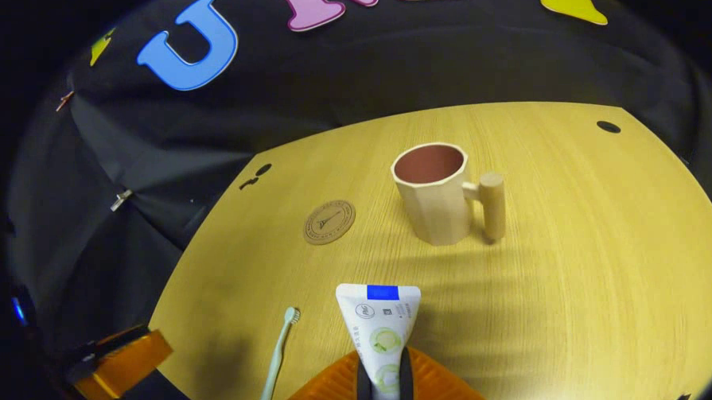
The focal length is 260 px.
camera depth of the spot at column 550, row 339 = 141 mm
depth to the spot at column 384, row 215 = 349 mm
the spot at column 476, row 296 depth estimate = 209 mm
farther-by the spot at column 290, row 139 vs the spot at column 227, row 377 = 493 mm
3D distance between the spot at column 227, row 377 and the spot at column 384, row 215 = 347 mm
